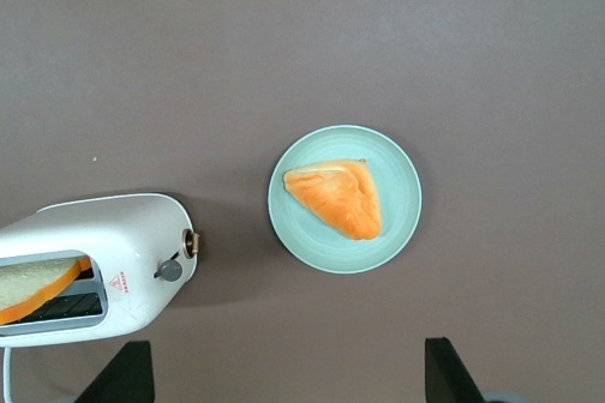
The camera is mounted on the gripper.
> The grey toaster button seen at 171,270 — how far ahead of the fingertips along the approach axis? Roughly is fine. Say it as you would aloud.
thirty-four centimetres
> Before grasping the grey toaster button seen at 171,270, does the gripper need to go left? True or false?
true
